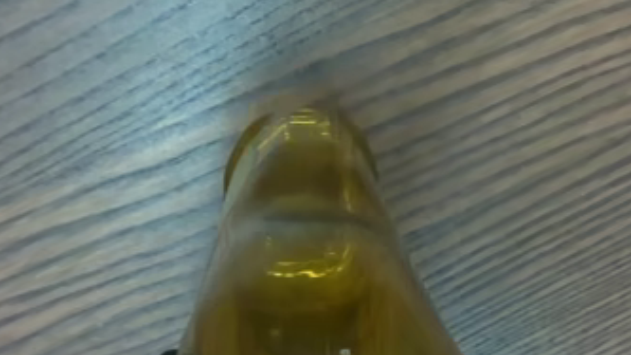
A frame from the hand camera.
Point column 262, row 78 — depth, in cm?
20.2
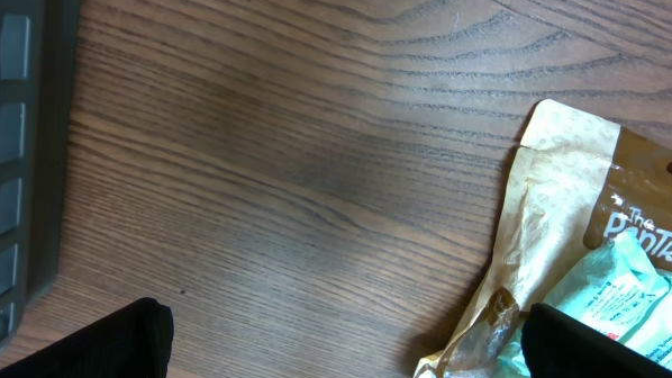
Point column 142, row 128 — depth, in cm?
21.0
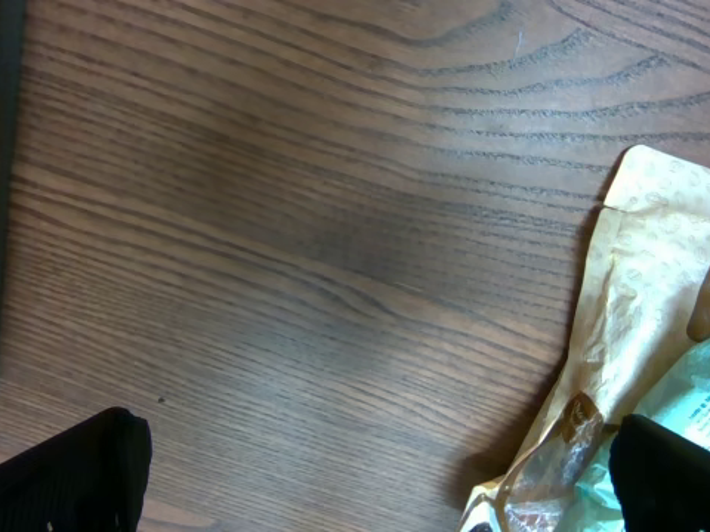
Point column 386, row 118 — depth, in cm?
19.4
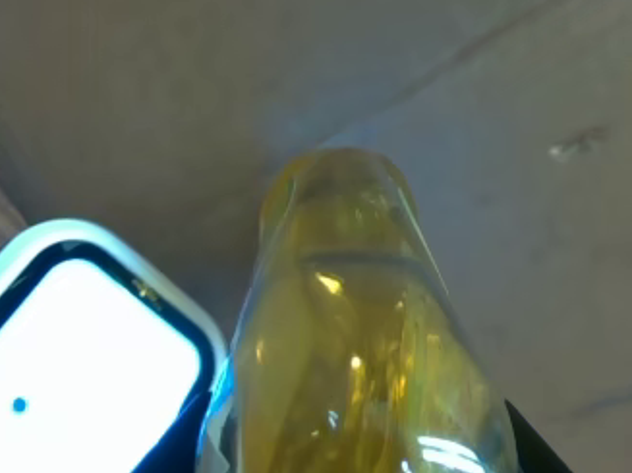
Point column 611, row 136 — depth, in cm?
19.8
